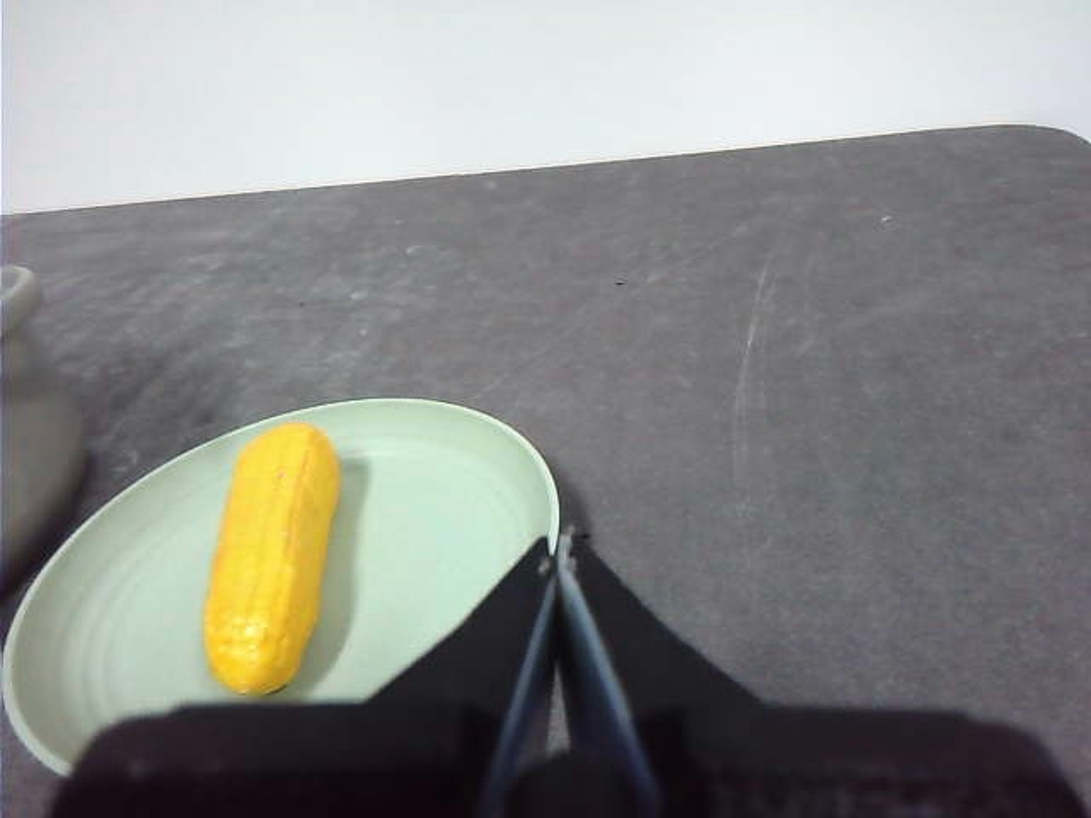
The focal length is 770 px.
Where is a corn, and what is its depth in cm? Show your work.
Pixel: (263, 600)
Opposite edges: (219, 548), (323, 568)
Span in the image = √((323 - 219)² + (568 - 548)²) = 106 px
True span ≈ 3.7 cm
Distance = focal length × true span / span in the image = 770 × 3.7 / 106 = 26.9 cm
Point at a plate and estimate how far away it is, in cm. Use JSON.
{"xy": [449, 495], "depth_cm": 33.7}
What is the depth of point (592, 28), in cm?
68.6
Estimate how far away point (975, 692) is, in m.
0.236
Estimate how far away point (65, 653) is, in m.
0.277
